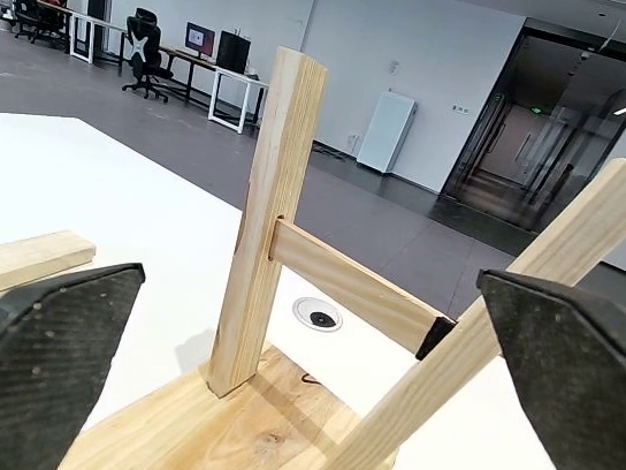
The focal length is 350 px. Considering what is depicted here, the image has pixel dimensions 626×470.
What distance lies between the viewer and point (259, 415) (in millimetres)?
217

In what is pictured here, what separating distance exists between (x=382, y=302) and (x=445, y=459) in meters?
0.171

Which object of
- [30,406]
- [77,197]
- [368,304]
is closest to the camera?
[30,406]

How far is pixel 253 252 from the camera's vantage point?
0.206m

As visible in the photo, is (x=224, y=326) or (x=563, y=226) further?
(x=224, y=326)

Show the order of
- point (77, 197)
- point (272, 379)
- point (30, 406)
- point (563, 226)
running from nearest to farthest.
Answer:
point (30, 406), point (563, 226), point (272, 379), point (77, 197)

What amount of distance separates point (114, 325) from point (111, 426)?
0.465 ft

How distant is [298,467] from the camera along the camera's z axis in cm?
19.8

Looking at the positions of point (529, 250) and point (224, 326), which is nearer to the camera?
point (529, 250)

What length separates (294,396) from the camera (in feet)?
0.782

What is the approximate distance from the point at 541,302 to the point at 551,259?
0.076 meters

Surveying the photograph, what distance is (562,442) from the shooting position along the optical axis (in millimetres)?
64

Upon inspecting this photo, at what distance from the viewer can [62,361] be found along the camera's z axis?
6.5 centimetres

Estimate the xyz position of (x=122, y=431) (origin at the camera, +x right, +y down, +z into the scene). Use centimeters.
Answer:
(-10.2, 10.5, 18.3)

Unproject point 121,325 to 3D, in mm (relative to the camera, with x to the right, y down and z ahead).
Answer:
(-47, 22, 86)

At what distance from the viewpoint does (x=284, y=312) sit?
1.192 ft

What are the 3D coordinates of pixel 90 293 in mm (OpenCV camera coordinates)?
(-47, 12, 74)

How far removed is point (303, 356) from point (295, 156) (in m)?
0.189

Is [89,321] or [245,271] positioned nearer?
[89,321]

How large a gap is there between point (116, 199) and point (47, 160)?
0.464ft

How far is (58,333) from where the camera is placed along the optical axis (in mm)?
64

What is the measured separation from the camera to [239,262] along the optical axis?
211 mm

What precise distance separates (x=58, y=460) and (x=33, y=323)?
0.027m
